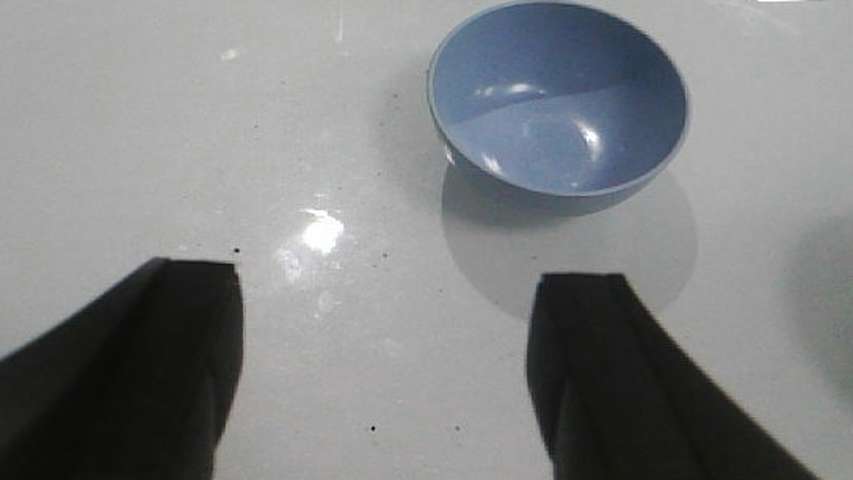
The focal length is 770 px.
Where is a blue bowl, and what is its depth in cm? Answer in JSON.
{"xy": [557, 99], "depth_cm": 45.8}
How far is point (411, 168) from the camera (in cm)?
43.6
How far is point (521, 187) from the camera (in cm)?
36.0
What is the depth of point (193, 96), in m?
0.469
